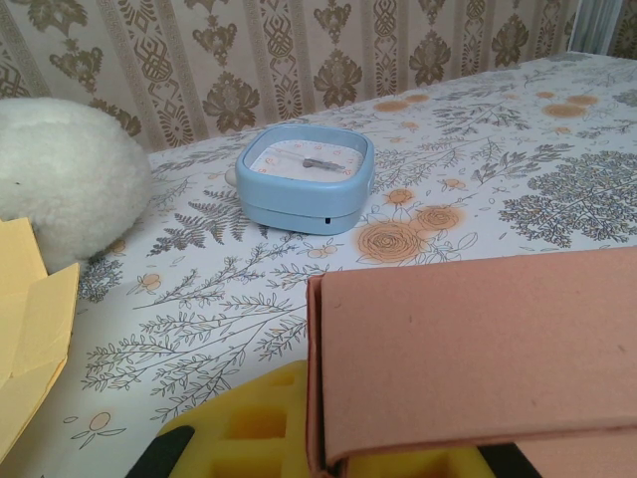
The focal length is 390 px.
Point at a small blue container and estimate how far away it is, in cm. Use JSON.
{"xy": [275, 201], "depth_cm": 24.9}
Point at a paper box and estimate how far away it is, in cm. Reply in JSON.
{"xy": [510, 349], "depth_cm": 5.6}
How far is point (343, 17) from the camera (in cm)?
46.5
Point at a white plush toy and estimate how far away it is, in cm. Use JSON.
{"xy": [74, 173], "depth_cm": 21.4}
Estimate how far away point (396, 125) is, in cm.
40.9
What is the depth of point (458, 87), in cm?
49.8
